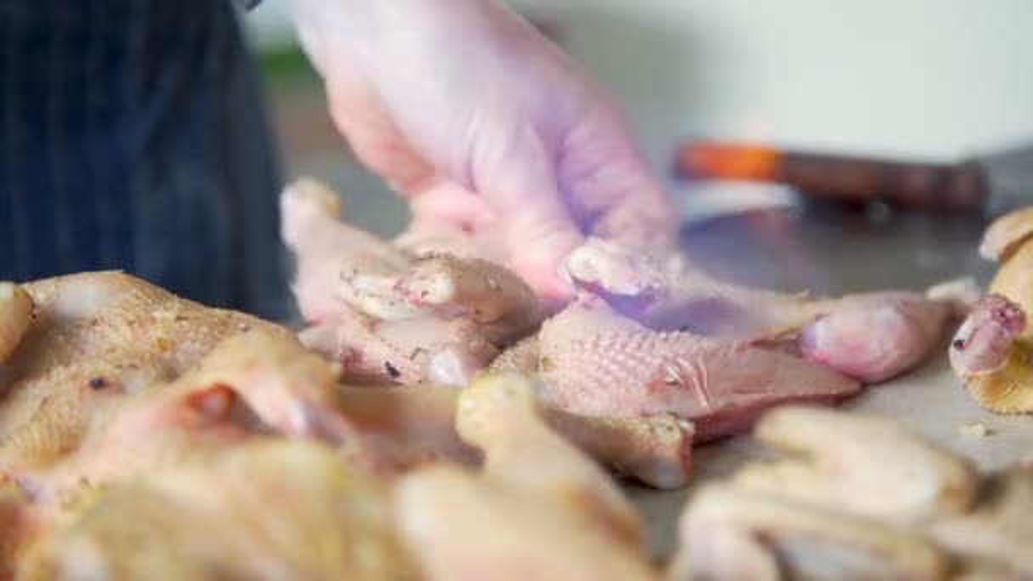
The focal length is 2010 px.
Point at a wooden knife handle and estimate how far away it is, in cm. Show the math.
Position in the image: (840, 177)
Edges: (680, 157), (986, 191)
Apparent span = √((986 - 680)² + (191 - 157)²) = 308 px
Real span ≈ 13.5 cm
Distance = focal length · real span / apparent span = 2010 · 13.5 / 308 = 88.1 cm
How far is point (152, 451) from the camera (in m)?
0.442
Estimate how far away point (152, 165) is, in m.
0.926
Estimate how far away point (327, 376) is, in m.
0.437
